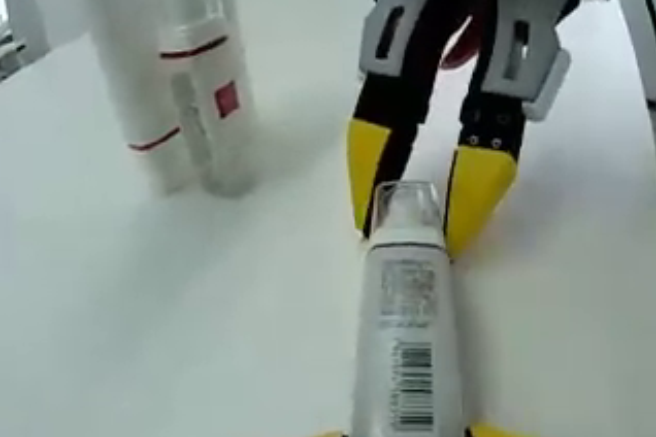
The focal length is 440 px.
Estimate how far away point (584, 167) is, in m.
0.235
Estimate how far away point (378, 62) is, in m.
0.179
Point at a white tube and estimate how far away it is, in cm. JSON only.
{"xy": [409, 423], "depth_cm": 10.0}
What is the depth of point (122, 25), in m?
0.162
